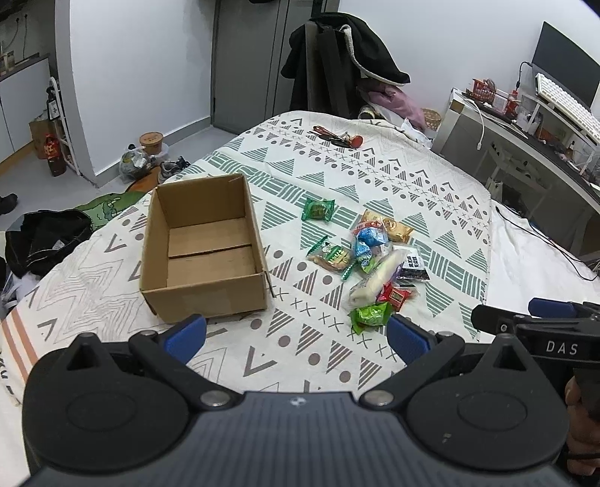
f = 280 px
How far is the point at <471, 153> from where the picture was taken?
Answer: The camera depth at the point at <471, 153> is 104 centimetres.
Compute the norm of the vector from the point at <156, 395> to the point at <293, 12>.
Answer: The 3D distance between the point at <156, 395> and the point at <293, 12> comes to 158 centimetres.
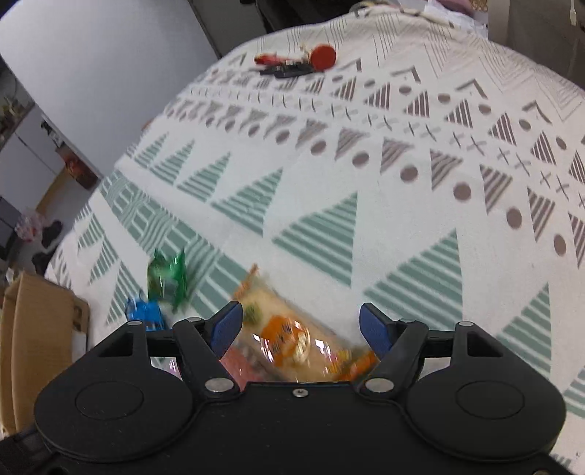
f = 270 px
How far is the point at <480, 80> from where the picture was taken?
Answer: The camera depth at the point at <480, 80> is 23 centimetres.
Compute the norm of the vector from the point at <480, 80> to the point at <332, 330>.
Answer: The 3D distance between the point at <480, 80> and the point at <332, 330> comes to 32 centimetres.
